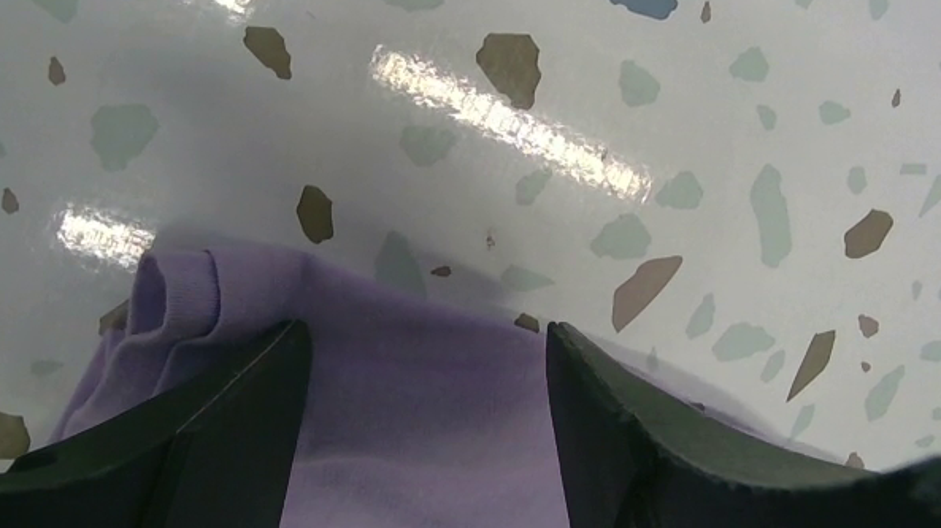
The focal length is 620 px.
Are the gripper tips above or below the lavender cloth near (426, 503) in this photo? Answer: Above.
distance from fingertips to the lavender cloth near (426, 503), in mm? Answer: Approximately 58 mm.
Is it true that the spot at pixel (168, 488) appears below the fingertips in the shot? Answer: Yes.
